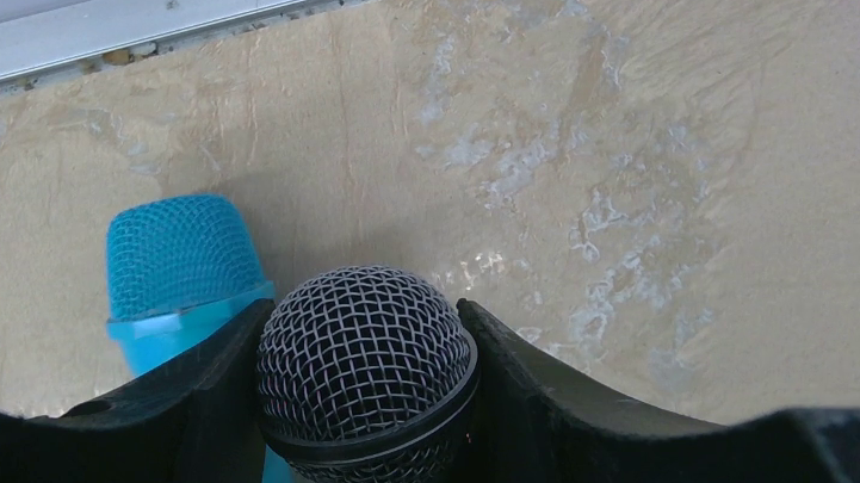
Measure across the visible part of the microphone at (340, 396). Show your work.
Physical size ≈ 4.3 cm
Opposite edges: (260, 397), (474, 395)
Apparent size = √((474 - 260)² + (397 - 395)²) = 214 px
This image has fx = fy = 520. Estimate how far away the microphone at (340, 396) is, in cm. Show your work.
Depth = focal length × physical size / apparent size = 520 × 4.3 / 214 = 10.4 cm
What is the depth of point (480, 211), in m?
0.190
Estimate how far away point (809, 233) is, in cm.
19.8
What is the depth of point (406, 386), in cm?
9.6
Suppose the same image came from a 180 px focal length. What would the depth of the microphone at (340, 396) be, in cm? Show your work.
Depth = focal length × physical size / apparent size = 180 × 4.3 / 214 = 3.6 cm
